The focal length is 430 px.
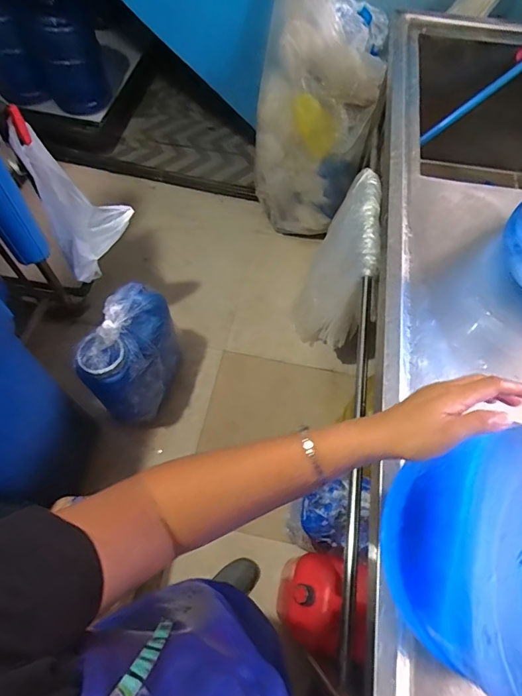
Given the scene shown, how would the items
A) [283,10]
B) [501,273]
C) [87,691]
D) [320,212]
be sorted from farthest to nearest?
[320,212], [283,10], [501,273], [87,691]

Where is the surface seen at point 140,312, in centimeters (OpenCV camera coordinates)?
(-34.7, -10.2, 123.0)

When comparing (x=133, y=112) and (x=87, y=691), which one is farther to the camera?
(x=133, y=112)

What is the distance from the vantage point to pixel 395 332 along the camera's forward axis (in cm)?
63.9

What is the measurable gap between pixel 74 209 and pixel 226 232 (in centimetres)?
82.3

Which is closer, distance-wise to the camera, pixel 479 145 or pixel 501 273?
pixel 501 273

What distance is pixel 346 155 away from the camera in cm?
142.1

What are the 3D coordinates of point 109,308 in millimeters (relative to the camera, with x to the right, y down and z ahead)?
(-416, -108, 1170)

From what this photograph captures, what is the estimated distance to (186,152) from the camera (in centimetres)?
229.6

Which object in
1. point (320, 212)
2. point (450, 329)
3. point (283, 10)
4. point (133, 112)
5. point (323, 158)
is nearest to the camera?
point (450, 329)

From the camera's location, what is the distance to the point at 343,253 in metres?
1.242

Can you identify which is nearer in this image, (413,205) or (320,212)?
(413,205)

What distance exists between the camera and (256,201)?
1.968m

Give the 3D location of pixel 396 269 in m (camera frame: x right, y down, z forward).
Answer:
(0.221, -0.128, 0.696)

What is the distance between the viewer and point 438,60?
1.062m

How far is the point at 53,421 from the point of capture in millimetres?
1121

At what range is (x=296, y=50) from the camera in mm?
1281

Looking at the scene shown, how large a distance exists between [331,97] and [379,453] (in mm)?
1304

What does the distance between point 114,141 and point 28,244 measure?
4.669ft

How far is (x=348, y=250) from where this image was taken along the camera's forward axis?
3.989 ft

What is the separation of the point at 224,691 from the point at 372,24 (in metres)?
1.630

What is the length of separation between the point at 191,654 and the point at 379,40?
1.608 m

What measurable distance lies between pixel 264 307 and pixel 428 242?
3.046ft
